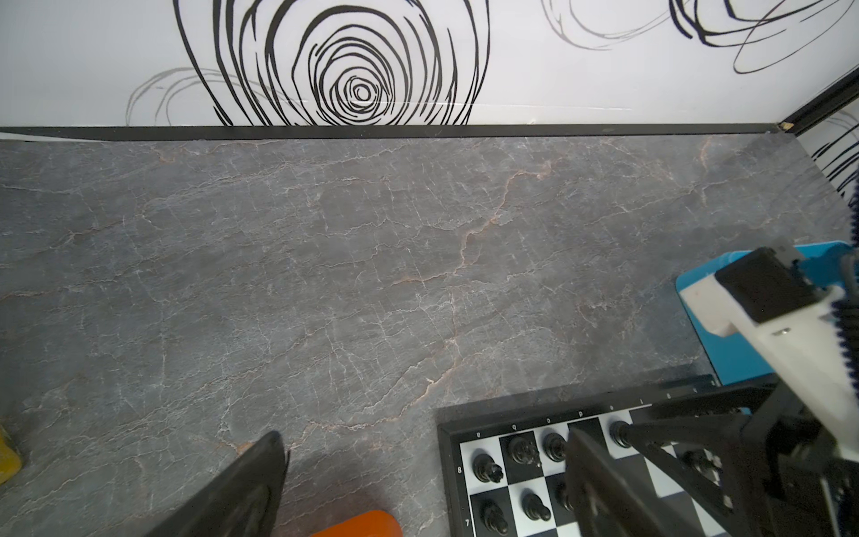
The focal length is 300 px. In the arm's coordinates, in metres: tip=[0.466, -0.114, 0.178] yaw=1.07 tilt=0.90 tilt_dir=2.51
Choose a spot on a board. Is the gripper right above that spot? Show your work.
Board: at (472, 437)
Where the gripper would land: (388, 430)
Gap right in the picture ≈ 0.066 m
Gap up in the picture ≈ -0.005 m
Picture right, in the arm's axes = (cos(yaw), sin(yaw)) = (cos(1.07), sin(1.07)) = (0.480, 0.877)
Picture up, in the arm's axes = (-sin(yaw), cos(yaw)) = (-0.877, 0.480)
Move = gap right × picture right + gap up × picture up = 0.066 × (0.480, 0.877) + (-0.005) × (-0.877, 0.480) = (0.036, 0.055) m
Goal = tip + move = (0.466, -0.114) + (0.036, 0.055) = (0.502, -0.059) m
Length of the move = √(0.036² + 0.055²) = 0.066 m
Lined up (within 0.02 m)? 0.066 ≥ 0.02, so no
